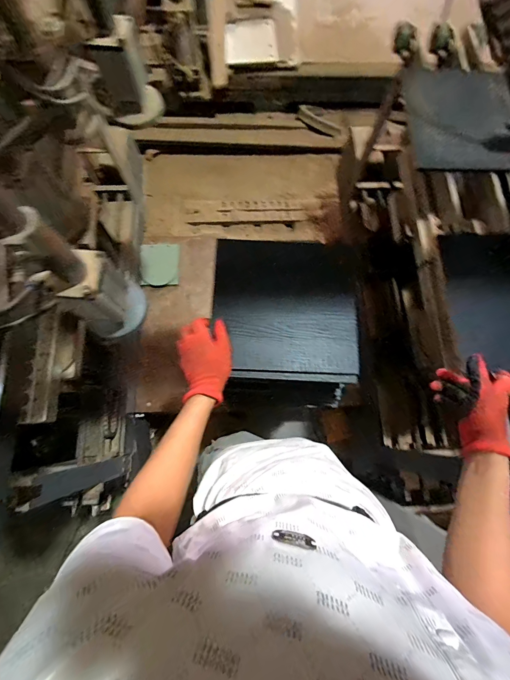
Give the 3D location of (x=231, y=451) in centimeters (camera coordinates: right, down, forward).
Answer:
(-4.1, 19.6, 55.0)

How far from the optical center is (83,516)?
842 mm

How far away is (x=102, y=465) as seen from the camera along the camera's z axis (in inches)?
35.92

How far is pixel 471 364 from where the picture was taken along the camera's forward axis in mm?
503

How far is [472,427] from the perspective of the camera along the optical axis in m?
0.454

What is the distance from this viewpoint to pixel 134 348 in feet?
3.671

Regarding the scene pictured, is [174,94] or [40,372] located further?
[174,94]

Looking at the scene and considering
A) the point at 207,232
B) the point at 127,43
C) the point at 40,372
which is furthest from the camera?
the point at 207,232

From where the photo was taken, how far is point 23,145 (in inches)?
16.95

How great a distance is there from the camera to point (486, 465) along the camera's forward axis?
1.389 feet

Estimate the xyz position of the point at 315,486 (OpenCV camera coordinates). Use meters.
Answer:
(0.075, 0.184, 0.390)

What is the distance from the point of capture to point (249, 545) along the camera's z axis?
218 millimetres

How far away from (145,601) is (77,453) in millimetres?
934

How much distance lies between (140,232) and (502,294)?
1.196m

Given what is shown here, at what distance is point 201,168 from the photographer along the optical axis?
1.720 m

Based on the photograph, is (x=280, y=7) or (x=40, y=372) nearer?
(x=40, y=372)

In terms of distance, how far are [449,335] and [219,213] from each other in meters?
1.206

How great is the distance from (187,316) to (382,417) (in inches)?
30.88

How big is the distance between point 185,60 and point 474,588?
6.375 feet

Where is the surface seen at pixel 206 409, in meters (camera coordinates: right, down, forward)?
(-0.078, 0.111, 0.498)

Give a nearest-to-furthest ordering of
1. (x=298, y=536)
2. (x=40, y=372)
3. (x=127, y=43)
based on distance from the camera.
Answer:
1. (x=298, y=536)
2. (x=127, y=43)
3. (x=40, y=372)

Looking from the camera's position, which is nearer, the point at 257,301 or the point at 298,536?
the point at 298,536

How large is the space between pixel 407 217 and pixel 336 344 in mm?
509
